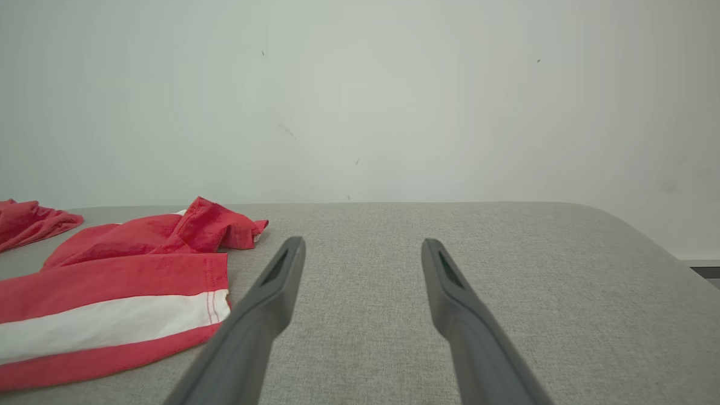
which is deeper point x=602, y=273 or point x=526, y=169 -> Point x=526, y=169
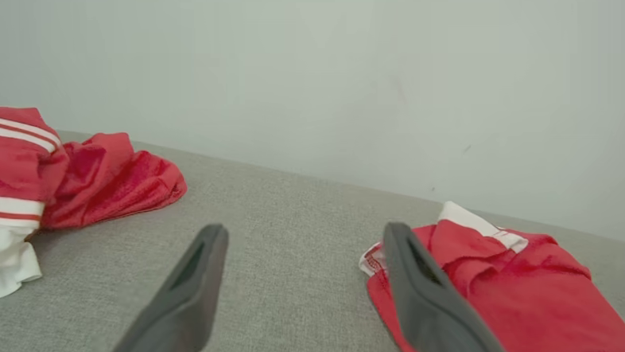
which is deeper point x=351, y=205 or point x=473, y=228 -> Point x=351, y=205
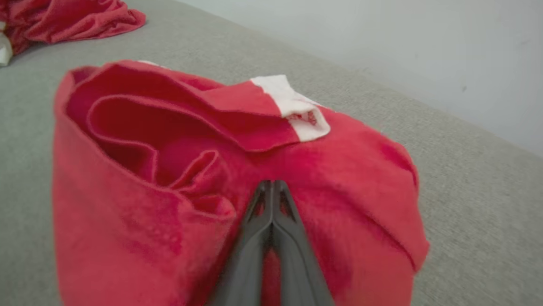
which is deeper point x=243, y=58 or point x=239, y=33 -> Point x=239, y=33
